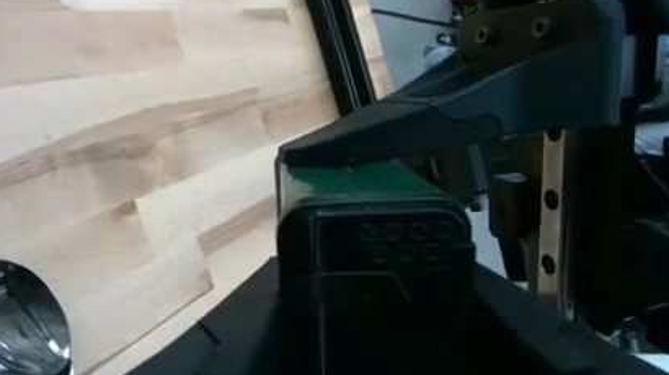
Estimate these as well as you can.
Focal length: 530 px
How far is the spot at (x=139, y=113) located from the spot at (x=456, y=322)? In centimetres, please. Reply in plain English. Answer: They're about 34.0 centimetres apart.
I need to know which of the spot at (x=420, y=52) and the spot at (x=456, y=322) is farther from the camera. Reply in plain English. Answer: The spot at (x=420, y=52).
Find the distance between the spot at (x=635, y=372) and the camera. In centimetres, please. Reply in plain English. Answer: About 6.2 centimetres.
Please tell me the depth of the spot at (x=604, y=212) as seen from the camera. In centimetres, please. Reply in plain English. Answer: I'd say 14.2 centimetres.
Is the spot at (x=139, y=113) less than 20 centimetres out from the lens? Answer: No
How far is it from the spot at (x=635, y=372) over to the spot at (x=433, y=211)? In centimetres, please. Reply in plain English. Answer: Roughly 3.3 centimetres in a straight line.
